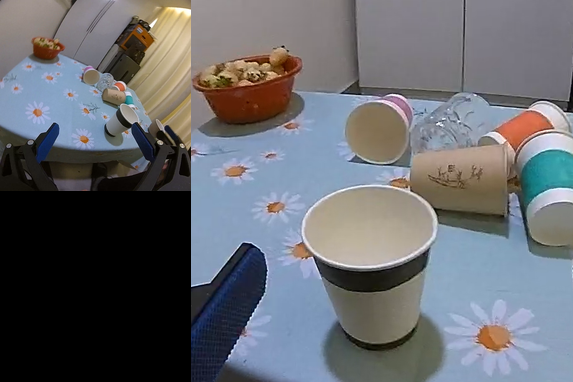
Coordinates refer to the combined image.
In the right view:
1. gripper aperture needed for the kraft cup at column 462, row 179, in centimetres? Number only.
5.9
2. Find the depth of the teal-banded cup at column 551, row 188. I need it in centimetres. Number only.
30.1
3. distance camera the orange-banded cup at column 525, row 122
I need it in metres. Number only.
0.406
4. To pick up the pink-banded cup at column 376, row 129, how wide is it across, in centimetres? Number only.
7.6
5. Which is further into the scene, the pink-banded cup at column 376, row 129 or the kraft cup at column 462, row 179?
pink-banded cup
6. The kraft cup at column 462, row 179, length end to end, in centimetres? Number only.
8.9
